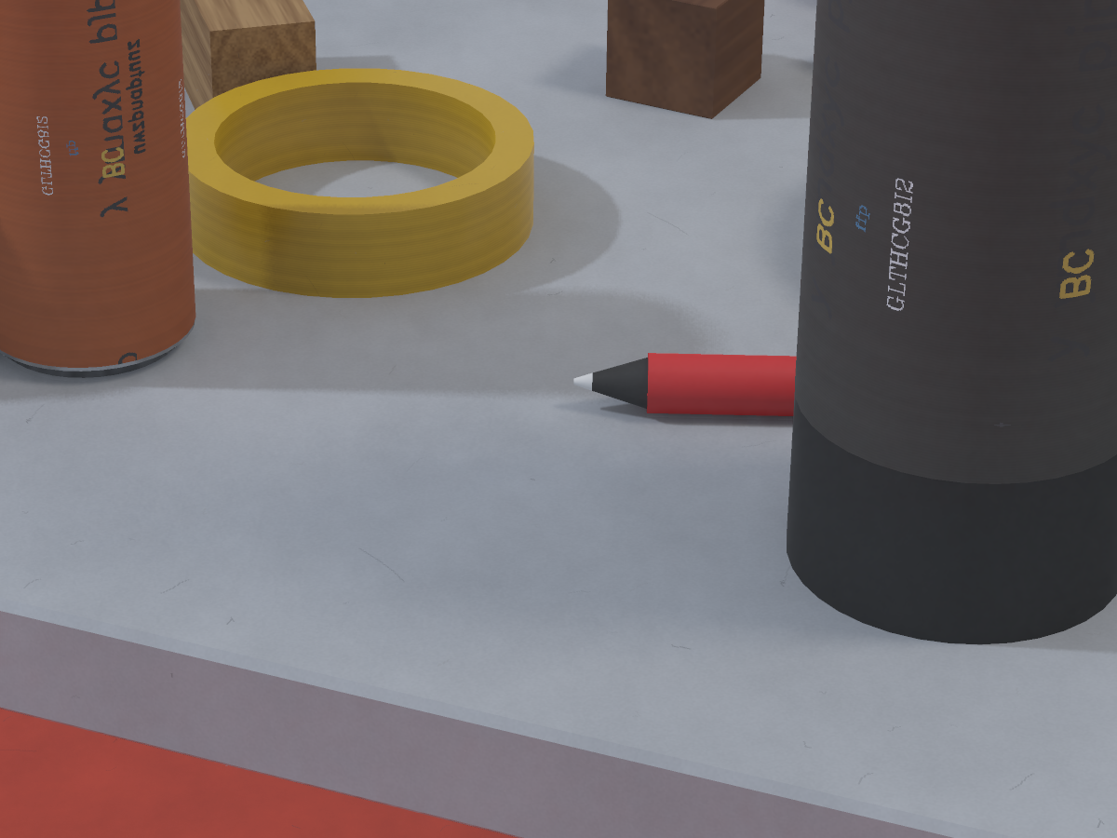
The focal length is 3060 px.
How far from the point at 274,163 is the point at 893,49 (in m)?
0.298

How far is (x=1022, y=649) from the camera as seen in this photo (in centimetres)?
65.5

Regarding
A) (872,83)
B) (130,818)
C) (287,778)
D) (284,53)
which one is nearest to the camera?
(872,83)

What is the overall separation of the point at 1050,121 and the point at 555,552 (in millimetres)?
159

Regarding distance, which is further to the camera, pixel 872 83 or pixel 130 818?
pixel 130 818

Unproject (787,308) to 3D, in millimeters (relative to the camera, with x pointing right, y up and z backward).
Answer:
(60, 29, -793)

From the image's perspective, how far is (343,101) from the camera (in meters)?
0.861

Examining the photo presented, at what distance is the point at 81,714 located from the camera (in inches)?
26.44

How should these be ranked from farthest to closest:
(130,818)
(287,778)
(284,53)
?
(130,818) > (284,53) > (287,778)

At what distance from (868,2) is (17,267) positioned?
0.791ft

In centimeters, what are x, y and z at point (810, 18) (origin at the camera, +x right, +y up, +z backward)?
(8.0, 12.7, -96.9)

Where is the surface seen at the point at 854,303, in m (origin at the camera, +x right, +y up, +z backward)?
(0.061, 0.024, -0.631)

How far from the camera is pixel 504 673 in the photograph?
644mm

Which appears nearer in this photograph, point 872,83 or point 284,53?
point 872,83

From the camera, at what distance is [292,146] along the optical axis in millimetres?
862

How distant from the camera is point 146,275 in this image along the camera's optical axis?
744 mm

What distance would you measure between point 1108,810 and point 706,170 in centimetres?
30.8

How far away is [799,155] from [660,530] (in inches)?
8.36

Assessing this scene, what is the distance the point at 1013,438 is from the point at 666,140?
10.82 inches

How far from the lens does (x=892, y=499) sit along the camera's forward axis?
25.38 inches

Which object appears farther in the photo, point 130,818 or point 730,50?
point 130,818

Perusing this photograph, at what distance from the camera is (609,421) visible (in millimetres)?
740

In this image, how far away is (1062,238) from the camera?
610 millimetres
